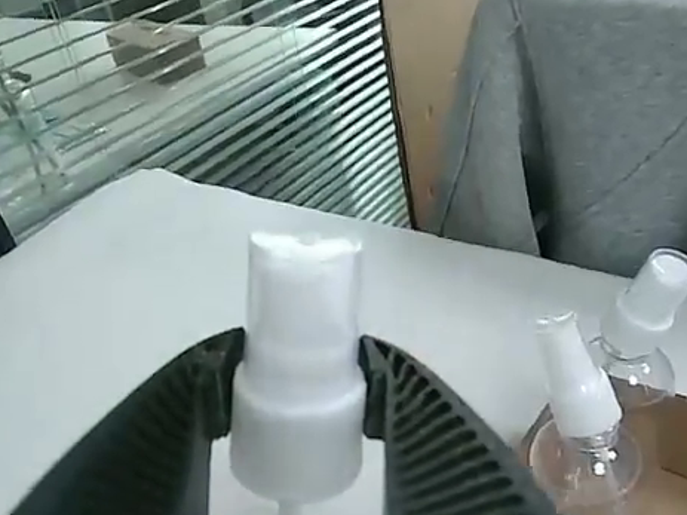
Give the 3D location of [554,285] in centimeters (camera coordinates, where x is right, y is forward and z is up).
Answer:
(14.6, 46.6, -1.9)

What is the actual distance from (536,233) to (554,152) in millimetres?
75

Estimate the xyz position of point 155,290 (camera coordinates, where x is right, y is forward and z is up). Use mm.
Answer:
(-156, 552, -27)

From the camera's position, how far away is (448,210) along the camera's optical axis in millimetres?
519

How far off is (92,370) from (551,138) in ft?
1.17

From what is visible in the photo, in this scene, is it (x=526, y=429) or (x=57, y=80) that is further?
(x=57, y=80)

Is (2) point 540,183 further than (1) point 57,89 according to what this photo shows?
No

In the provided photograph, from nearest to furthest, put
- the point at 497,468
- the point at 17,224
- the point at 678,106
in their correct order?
the point at 497,468 < the point at 678,106 < the point at 17,224

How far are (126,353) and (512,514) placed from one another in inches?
17.64

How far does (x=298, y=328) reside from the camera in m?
0.12

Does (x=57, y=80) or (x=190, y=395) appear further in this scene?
(x=57, y=80)

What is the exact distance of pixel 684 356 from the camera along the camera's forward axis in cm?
39.2

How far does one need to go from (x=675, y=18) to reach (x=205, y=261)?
1.272 ft

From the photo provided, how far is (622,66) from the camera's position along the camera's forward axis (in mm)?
377

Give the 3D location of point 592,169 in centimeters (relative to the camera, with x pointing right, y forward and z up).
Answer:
(15.6, 42.3, 5.5)

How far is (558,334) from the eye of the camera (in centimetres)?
24.6

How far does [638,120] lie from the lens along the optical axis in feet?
1.27

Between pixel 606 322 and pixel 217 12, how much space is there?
70.7cm

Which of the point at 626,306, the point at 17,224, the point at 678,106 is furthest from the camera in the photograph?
the point at 17,224

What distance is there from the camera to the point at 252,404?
120mm

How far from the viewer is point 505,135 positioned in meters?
0.45

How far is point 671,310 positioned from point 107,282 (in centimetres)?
45.8

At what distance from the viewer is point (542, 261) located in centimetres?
48.9
